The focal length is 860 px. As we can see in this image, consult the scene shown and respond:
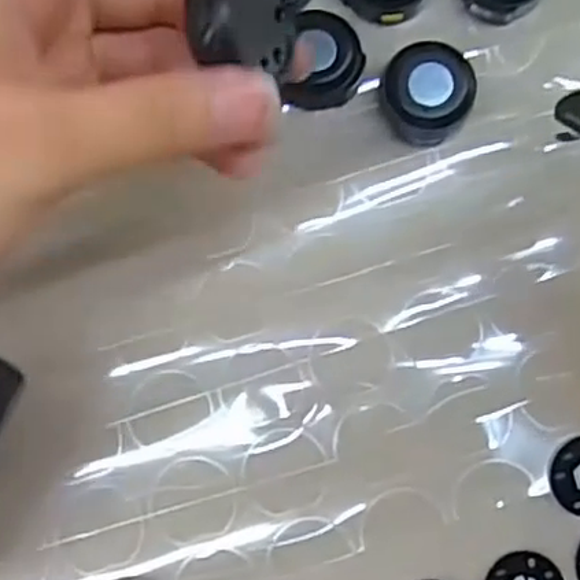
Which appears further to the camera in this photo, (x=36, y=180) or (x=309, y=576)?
(x=309, y=576)

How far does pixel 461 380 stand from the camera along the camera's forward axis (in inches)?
10.35

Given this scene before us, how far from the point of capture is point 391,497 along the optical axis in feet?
0.851

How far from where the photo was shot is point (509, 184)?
27.0 centimetres

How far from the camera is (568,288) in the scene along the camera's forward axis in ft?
0.861

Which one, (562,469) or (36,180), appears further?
(562,469)

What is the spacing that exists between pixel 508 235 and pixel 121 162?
143 millimetres

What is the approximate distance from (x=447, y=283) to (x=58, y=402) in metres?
0.127

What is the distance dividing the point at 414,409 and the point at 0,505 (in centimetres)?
13.0

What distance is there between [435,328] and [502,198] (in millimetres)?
47

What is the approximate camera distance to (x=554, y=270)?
10.41 inches

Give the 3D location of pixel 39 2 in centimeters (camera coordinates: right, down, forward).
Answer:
(-4.9, -5.6, 16.8)

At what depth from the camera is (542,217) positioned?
267 millimetres

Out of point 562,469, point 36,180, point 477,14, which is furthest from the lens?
point 477,14

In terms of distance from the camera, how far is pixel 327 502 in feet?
0.854

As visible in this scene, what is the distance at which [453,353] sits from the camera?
0.870 ft

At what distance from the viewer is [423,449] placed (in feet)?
0.855

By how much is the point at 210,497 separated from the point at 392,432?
5.9 centimetres

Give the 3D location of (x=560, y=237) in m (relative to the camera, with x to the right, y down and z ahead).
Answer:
(0.084, -0.016, 0.265)

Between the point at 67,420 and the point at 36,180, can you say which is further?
the point at 67,420

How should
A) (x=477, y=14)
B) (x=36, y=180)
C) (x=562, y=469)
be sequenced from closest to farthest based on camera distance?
(x=36, y=180) → (x=562, y=469) → (x=477, y=14)

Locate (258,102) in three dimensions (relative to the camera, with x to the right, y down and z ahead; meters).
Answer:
(-0.006, -0.038, 0.175)

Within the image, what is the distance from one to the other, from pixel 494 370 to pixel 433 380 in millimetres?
19
